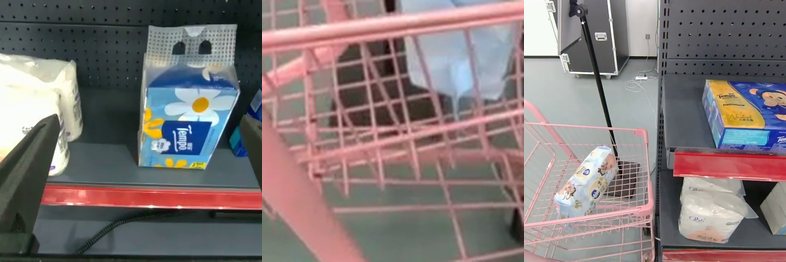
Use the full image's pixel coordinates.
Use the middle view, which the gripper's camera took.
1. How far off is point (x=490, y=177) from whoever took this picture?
102.8 cm.
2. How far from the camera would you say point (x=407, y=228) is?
96.6 cm.
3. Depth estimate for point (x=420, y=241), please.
95.4 cm.
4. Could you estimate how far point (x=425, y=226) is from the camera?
96.9 cm.
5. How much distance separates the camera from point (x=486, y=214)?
97.9 cm.
